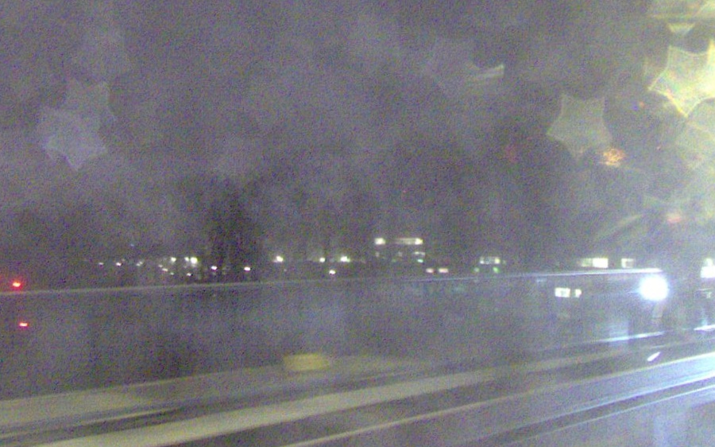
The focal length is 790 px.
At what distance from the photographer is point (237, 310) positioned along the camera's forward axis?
251 inches

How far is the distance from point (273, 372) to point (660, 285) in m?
59.3

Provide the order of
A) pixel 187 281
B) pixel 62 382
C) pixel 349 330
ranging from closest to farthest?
pixel 187 281 → pixel 349 330 → pixel 62 382

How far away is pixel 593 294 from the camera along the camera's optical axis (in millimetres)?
9915

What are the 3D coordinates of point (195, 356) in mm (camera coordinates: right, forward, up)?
(-15652, 74604, -12353)

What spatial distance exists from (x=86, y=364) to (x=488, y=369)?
35.4 metres

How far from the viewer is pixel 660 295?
9.27 meters

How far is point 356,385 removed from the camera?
199 feet

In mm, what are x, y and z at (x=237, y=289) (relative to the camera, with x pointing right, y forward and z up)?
(-942, 6107, -497)

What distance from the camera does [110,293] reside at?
5408 millimetres

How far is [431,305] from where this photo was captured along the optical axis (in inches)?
315

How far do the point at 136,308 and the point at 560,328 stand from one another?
221 inches

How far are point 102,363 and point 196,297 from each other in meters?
67.7

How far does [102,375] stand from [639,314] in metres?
59.9

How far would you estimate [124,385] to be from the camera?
58984mm

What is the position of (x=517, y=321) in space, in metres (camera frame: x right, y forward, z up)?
(1.73, 8.86, -1.04)

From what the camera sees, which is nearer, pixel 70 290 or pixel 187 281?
pixel 70 290

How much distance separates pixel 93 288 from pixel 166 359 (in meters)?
70.1

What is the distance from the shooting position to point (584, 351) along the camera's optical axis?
31.9ft

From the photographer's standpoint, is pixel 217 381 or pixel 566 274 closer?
pixel 566 274

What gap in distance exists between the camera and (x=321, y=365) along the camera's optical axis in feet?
230

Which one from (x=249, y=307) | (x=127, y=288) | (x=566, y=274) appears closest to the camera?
(x=127, y=288)

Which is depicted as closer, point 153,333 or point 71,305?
point 71,305
